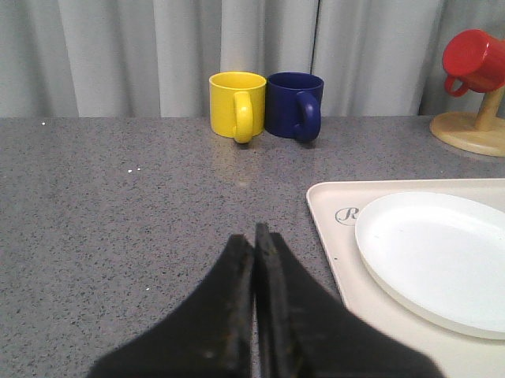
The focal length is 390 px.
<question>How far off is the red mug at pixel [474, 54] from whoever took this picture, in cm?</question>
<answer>51.0 centimeters</answer>
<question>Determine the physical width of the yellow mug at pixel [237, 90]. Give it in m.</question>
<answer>0.084 meters</answer>
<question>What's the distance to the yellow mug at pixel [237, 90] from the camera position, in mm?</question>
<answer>557 millimeters</answer>
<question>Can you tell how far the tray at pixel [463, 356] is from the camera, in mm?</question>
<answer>286 millimeters</answer>
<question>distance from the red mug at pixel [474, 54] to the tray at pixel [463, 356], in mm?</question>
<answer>389 millimeters</answer>
